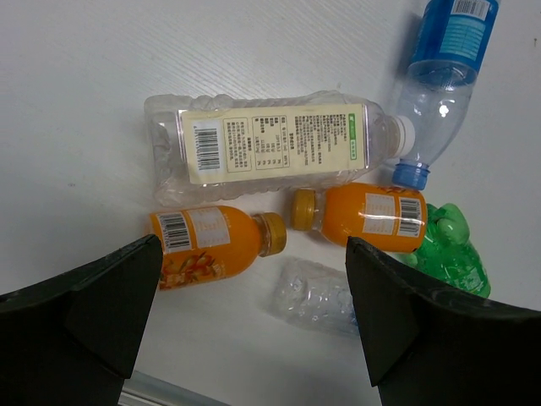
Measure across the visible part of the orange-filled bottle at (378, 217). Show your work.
Physical span ≈ 11.7 cm
Edges: (293, 207), (425, 223)
Apparent span = sqrt((425 - 293)^2 + (223 - 207)^2) = 133 px
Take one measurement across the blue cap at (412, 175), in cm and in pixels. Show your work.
Physical span ≈ 3.1 cm
Edges: (394, 172), (426, 178)
Apparent span = sqrt((426 - 394)^2 + (178 - 172)^2) = 33 px
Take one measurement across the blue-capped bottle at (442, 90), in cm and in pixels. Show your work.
Physical span ≈ 6.0 cm
Edges: (406, 79), (469, 99)
Apparent span = sqrt((469 - 406)^2 + (99 - 79)^2) = 66 px
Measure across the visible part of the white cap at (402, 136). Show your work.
Physical span ≈ 3.6 cm
Edges: (402, 155), (404, 115)
Apparent span = sqrt((404 - 402)^2 + (155 - 115)^2) = 40 px
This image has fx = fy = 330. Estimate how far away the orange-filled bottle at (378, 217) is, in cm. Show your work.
Depth = focal length * physical span / apparent span = 330 * 11.7 / 133 = 29.0 cm
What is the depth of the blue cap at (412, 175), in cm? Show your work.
Depth = focal length * physical span / apparent span = 330 * 3.1 / 33 = 31.0 cm
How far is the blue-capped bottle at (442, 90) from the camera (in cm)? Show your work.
Depth = focal length * physical span / apparent span = 330 * 6.0 / 66 = 30.0 cm
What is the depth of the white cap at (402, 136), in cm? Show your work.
Depth = focal length * physical span / apparent span = 330 * 3.6 / 40 = 29.7 cm
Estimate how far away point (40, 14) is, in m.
0.264
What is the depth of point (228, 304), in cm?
33.3
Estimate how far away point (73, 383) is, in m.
0.083
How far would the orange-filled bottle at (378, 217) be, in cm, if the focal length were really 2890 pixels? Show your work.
Depth = focal length * physical span / apparent span = 2890 * 11.7 / 133 = 254.2 cm
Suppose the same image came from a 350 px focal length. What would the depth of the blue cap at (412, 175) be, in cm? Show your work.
Depth = focal length * physical span / apparent span = 350 * 3.1 / 33 = 32.9 cm
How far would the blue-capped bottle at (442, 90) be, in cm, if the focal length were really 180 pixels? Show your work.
Depth = focal length * physical span / apparent span = 180 * 6.0 / 66 = 16.4 cm
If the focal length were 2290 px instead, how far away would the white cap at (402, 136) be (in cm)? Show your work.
Depth = focal length * physical span / apparent span = 2290 * 3.6 / 40 = 206.1 cm
